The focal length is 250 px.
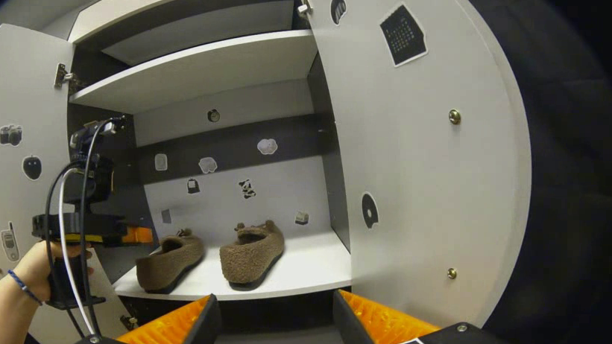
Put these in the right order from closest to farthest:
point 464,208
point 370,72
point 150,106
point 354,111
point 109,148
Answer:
point 464,208 → point 370,72 → point 354,111 → point 109,148 → point 150,106

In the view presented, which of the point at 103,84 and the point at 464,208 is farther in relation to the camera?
the point at 103,84

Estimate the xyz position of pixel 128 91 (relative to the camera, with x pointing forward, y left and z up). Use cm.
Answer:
(37.6, 36.7, 20.4)

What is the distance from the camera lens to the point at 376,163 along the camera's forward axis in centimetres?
22.2

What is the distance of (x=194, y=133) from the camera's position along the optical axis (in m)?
0.574

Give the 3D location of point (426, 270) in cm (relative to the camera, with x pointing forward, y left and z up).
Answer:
(14.5, -9.2, -7.9)

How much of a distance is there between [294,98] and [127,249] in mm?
611

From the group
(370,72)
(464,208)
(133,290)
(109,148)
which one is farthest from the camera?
(109,148)

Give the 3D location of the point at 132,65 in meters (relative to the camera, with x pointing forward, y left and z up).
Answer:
(0.501, 0.497, 0.380)

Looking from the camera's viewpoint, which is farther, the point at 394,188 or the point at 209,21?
the point at 209,21

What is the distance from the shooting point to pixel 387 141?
0.192 m

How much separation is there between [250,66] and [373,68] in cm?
35.2

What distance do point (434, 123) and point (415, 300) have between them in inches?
6.05

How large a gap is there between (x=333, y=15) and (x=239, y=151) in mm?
458

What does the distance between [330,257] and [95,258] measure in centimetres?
47.5

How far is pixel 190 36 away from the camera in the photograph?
1.558 ft

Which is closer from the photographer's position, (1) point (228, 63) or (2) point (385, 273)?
(2) point (385, 273)

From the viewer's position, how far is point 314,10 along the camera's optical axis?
0.267 meters

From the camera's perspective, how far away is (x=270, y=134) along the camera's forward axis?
0.605 metres

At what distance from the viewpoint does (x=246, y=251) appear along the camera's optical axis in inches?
14.26

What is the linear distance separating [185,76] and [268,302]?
0.666m

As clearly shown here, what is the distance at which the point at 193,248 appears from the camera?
44.5 cm

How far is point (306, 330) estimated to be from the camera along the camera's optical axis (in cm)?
43.1
